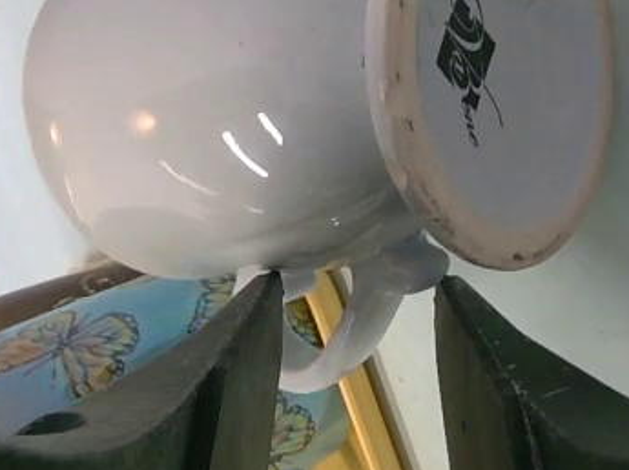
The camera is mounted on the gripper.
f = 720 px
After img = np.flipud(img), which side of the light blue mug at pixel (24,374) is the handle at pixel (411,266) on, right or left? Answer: right
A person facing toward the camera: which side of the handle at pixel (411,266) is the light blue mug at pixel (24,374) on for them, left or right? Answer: right
